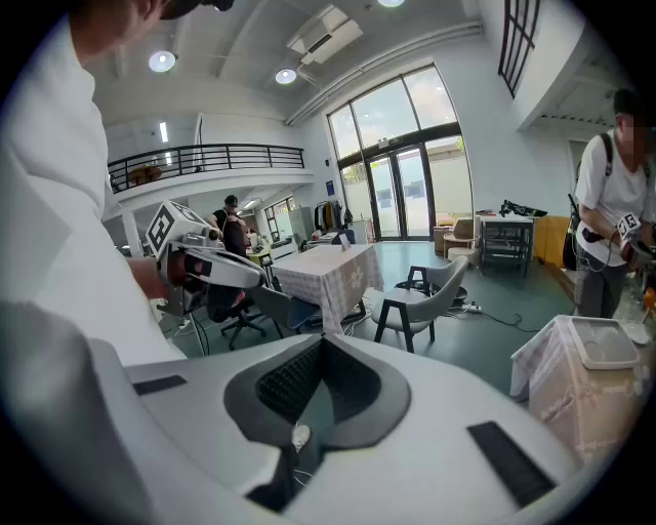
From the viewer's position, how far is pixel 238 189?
4.093m

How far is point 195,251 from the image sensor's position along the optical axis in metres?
0.165

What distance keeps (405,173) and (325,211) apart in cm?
262.4

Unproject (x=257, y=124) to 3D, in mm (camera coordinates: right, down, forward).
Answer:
(-2284, -4464, 3882)

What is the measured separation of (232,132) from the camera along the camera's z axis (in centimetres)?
341.3

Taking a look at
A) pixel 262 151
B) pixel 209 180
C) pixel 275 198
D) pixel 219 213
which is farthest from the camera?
pixel 275 198

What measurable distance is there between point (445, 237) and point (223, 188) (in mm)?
5141

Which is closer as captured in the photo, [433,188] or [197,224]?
[197,224]

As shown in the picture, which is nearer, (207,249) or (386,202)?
(207,249)

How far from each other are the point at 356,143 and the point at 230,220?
4267 mm

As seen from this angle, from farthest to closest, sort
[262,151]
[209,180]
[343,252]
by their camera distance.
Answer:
[262,151] > [209,180] > [343,252]

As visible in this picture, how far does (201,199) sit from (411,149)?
19.095 feet

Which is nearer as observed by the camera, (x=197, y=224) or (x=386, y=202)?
(x=197, y=224)

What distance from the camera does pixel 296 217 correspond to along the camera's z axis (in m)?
6.049

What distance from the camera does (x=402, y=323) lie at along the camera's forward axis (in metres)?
0.715

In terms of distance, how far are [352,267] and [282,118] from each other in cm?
616.2

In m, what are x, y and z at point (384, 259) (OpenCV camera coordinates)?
(1.224, 0.007, 3.150)

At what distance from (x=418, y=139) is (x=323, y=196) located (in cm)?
343.9

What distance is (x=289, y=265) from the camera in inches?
51.60

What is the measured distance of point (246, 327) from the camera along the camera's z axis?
5.887 feet

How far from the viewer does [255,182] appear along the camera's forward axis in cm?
395.1

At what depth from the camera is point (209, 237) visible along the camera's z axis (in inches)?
8.17

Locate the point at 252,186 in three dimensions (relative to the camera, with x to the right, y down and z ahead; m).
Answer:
(-2.149, -2.128, 3.980)
